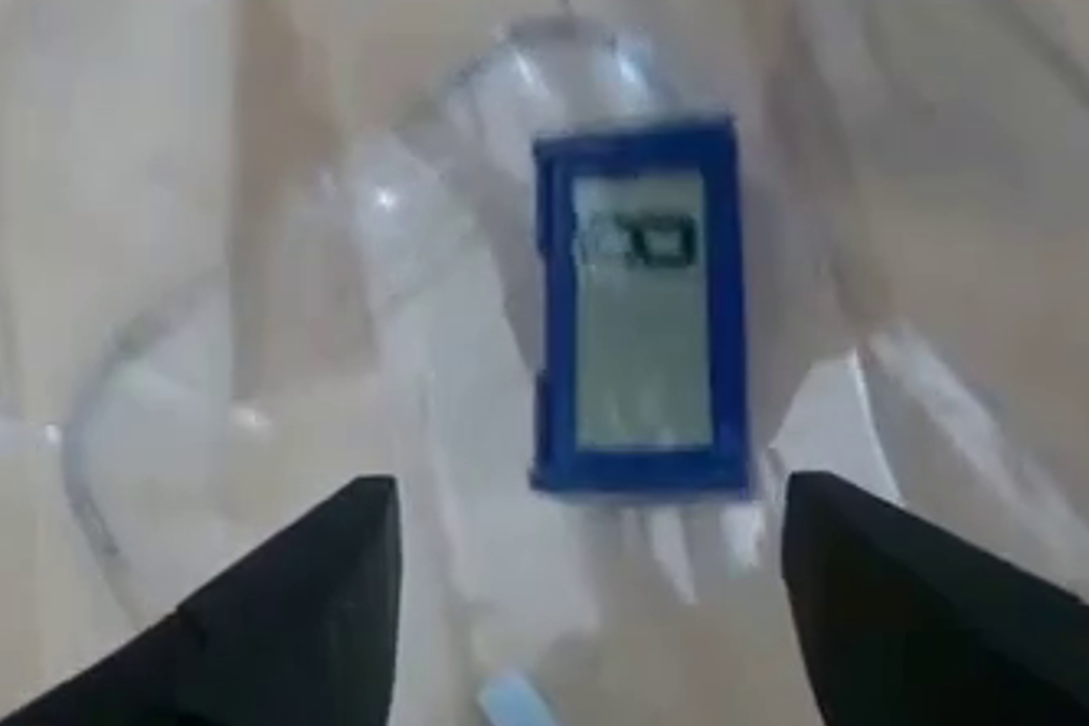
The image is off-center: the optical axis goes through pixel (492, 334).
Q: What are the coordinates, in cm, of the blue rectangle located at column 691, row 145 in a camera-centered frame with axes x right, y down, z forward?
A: 3.0, -3.1, 17.6
